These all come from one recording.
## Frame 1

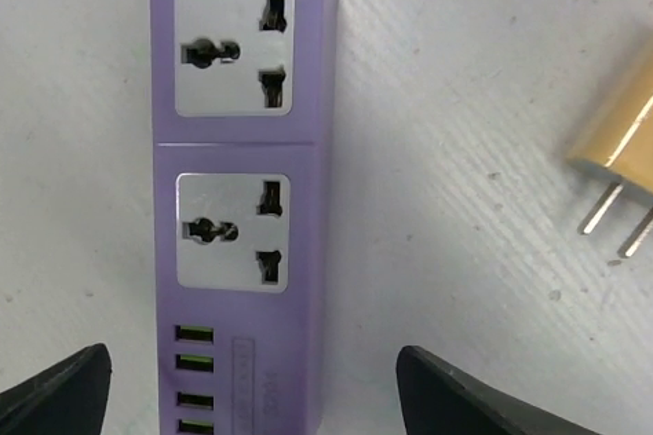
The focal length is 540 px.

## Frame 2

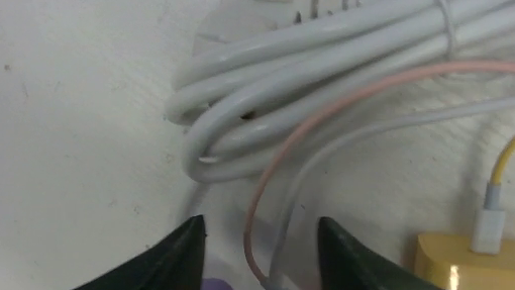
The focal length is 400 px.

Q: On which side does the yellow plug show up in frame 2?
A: right
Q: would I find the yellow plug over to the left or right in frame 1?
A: right
